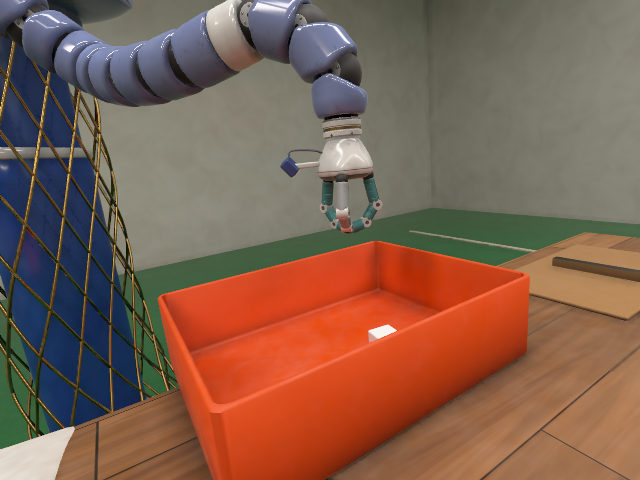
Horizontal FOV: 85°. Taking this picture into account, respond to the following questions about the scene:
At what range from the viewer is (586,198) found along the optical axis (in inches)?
181.08

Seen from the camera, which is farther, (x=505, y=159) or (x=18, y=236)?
(x=505, y=159)

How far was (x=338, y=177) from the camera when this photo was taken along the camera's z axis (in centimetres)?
51.8

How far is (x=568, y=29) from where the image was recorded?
4409 mm

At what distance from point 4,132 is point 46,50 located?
12.48 inches

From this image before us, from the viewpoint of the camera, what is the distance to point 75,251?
1056 mm

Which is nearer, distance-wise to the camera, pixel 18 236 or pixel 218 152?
pixel 18 236

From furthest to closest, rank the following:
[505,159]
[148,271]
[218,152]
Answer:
[505,159] > [218,152] > [148,271]

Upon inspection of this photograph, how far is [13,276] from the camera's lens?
2.900 ft

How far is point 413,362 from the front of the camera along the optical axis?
409 millimetres

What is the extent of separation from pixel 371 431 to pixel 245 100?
489.3 centimetres

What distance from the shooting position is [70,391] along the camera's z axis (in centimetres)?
103.7

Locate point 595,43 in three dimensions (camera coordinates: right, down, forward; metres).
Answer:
(3.305, -2.357, 4.208)

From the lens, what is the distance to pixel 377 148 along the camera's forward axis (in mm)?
5953

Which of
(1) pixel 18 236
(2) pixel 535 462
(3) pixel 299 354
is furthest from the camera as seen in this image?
(1) pixel 18 236

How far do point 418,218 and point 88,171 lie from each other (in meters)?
5.34

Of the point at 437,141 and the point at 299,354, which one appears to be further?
the point at 437,141

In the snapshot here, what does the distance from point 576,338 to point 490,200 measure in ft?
18.91

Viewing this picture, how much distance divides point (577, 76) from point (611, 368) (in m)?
5.34

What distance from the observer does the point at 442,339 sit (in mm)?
431

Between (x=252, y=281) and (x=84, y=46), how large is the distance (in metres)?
0.60

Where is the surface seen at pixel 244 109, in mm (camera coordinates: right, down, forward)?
(-1012, -1749, 4702)

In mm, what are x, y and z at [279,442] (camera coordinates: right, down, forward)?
(-38, 188, 326)
